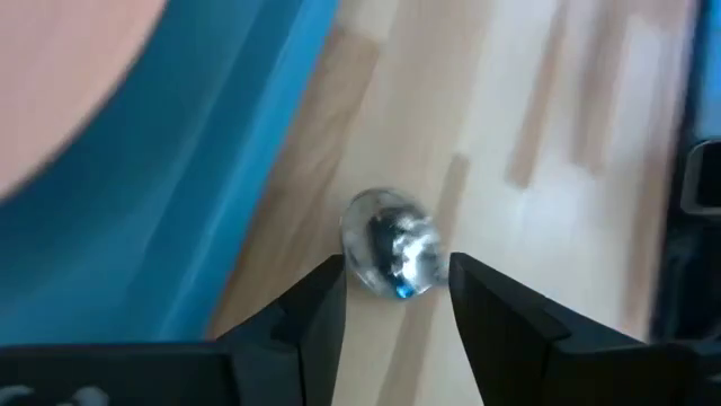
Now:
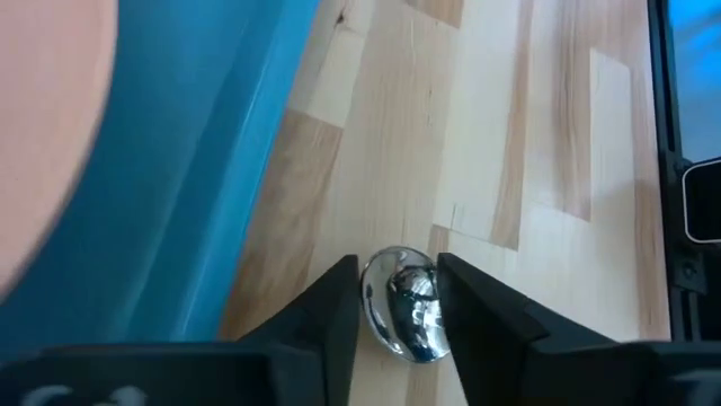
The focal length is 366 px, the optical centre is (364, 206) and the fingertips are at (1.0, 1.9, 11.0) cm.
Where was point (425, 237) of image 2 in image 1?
[445, 167]
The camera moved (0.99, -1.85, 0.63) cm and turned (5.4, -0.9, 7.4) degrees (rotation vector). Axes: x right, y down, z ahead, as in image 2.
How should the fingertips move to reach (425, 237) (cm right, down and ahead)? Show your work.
In image 1: (445, 167)
Lens distortion: small
Without the rotation = (445, 167) rotated by (-5.4, 0.9, -7.4) degrees = (447, 191)
Parallax in y = 191 − 237 = -46 px
Pixels from centre = 191 − 206 = -15 px
Depth = (focal length × move down − pixels from centre × move ahead) ÷ parallax = (366 × (-1.85) − (-15) × 0.63) ÷ (-46) = (-677.1 − (-9.45)) ÷ (-46) = -667.65 ÷ (-46) = 14.5 cm
Right of the camera = (x − centre x) × depth ÷ focal length = (425 − 364) × 14.5 ÷ 366 = 2.4 cm
Down from the camera = (y − centre y) × depth ÷ focal length = (237 − 206) × 14.5 ÷ 366 = 1.2 cm
Offset = (right, down, depth) − fingertips = (2.4, 1.2, 14.5) − (1.0, 1.9, 11.0) = (1.4, -0.7, 3.5) cm
Between the fingers? no
